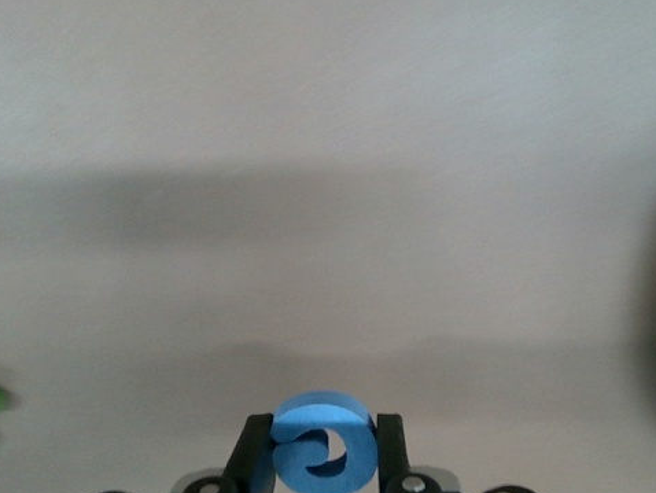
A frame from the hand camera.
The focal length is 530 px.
Is it the spot at pixel <317, 273> or the spot at pixel <280, 411> that's farther from the camera? Answer in a sentence.
Comparing the spot at pixel <280, 411> and the spot at pixel <317, 273>, the more distant object is the spot at pixel <317, 273>.

Is it the spot at pixel <435, 434> or the spot at pixel <589, 2> that's farther from the camera? Answer in a sentence.
Comparing the spot at pixel <589, 2> and the spot at pixel <435, 434>, the more distant object is the spot at pixel <435, 434>.

Estimate depth: the spot at pixel <321, 254>. I need it in mm. Answer in a sentence.
The distance between the lens and the spot at pixel <321, 254> is 212mm.

Let me know the depth of the spot at pixel <246, 312>. I need it in mm. Answer in a sentence.
The distance from the camera to the spot at pixel <246, 312> comes out to 219mm.

